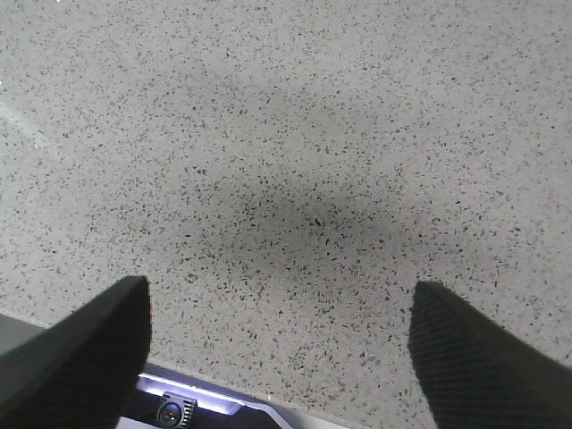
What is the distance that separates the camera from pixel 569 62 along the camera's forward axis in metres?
0.30

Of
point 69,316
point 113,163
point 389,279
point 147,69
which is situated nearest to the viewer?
point 69,316

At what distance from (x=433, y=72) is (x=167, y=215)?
202 mm

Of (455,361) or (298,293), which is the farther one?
(298,293)

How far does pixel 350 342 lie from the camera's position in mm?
247

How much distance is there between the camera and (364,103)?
298mm

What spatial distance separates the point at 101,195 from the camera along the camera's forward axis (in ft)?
0.94

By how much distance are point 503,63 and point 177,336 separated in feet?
0.90

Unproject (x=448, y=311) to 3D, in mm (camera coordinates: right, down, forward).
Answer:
(36, 23, 97)

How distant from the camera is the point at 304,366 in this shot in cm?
24.4

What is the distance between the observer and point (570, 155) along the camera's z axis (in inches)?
10.93

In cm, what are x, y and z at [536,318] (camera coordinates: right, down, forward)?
(14.0, 6.3, 24.6)

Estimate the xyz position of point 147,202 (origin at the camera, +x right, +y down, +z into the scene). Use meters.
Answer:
(-0.087, -0.001, 0.282)

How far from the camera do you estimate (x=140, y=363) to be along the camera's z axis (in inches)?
4.32

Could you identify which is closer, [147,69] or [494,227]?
[494,227]

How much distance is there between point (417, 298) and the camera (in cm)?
11.3

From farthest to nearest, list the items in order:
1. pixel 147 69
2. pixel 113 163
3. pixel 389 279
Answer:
pixel 147 69 → pixel 113 163 → pixel 389 279

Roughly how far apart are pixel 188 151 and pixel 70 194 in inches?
3.15

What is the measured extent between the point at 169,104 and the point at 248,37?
0.08 meters

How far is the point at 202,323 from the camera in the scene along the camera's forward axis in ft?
0.84

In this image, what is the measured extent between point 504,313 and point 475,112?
129 mm

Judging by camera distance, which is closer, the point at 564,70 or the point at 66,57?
the point at 564,70

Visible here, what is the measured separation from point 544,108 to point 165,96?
253mm
